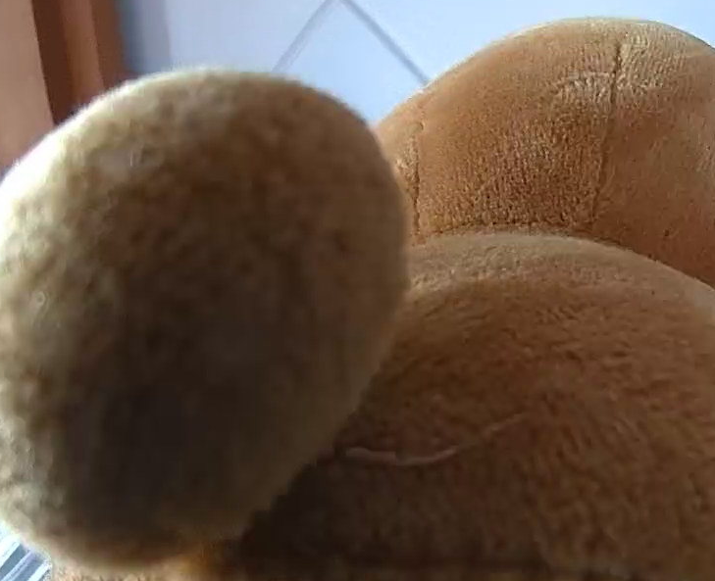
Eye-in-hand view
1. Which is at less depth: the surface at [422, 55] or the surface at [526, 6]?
the surface at [526, 6]
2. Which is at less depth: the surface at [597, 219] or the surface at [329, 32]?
the surface at [597, 219]
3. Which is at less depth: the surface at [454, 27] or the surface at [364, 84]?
the surface at [454, 27]
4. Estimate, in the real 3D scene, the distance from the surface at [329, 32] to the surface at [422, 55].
14 centimetres
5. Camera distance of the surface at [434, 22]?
70 centimetres
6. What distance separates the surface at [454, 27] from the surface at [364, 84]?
16 centimetres
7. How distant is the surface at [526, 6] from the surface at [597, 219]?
65 centimetres
